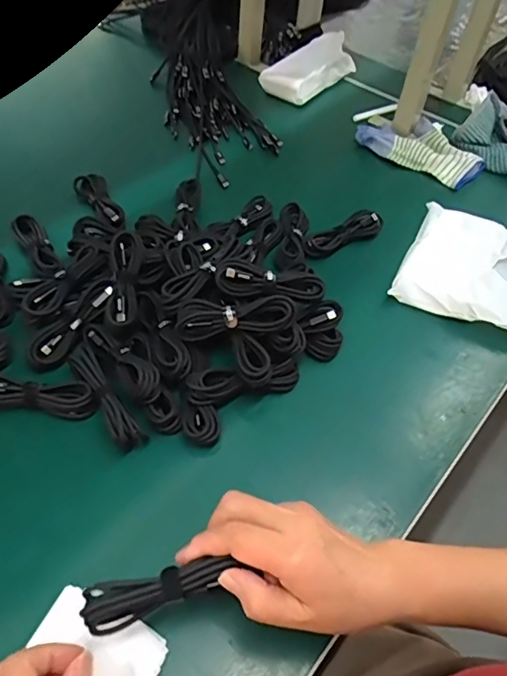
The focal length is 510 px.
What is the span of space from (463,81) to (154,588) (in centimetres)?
96.1

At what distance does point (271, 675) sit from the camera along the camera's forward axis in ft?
1.129

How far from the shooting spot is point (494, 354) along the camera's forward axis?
546mm

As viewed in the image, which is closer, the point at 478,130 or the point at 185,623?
the point at 185,623

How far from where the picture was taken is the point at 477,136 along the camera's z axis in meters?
0.786

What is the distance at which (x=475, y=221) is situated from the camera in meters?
0.657

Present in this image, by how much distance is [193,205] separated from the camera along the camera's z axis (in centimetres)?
65.4

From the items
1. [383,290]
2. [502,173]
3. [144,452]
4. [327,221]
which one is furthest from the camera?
[502,173]

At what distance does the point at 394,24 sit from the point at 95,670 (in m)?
1.426

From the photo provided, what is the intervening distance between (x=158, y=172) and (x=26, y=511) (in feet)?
1.571

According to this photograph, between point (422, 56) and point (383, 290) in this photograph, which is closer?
point (383, 290)

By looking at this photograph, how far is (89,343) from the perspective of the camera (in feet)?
1.620

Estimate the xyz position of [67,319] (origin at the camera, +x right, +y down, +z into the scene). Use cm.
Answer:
(-18.3, -1.9, 50.4)

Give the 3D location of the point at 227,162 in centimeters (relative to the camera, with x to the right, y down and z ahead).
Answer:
(-3.8, -25.1, 73.4)

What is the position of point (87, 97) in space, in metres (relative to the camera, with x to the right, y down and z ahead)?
(-0.272, -0.395, 0.842)

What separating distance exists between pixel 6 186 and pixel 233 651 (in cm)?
63.0

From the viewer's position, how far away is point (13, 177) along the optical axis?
27.65 inches

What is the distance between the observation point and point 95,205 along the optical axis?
63.5 centimetres

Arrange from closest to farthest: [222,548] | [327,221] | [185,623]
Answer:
1. [222,548]
2. [185,623]
3. [327,221]

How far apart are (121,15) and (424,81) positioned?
63.6 cm

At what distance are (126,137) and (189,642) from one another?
654mm

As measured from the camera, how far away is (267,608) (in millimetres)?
303
